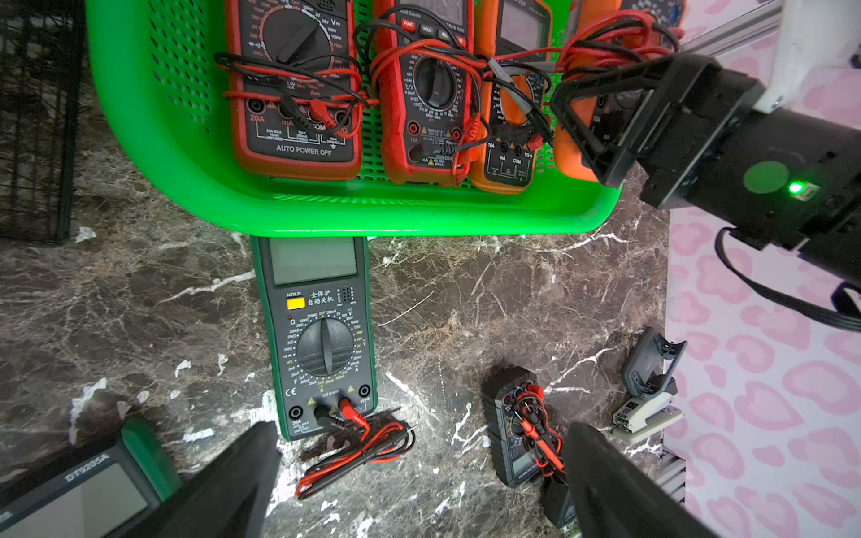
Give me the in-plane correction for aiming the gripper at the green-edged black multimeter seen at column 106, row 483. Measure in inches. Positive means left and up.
(7.7, -4.2)
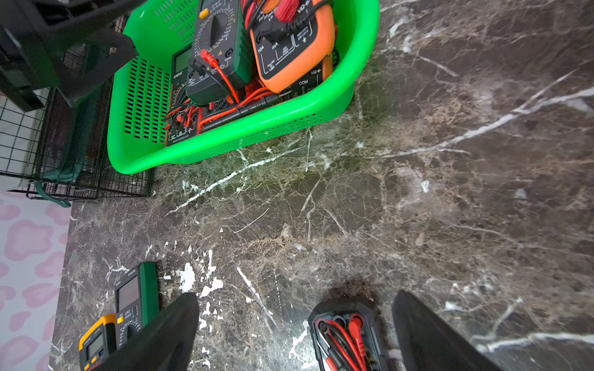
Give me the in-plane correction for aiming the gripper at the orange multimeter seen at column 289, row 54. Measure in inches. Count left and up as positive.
(0.2, 4.0)
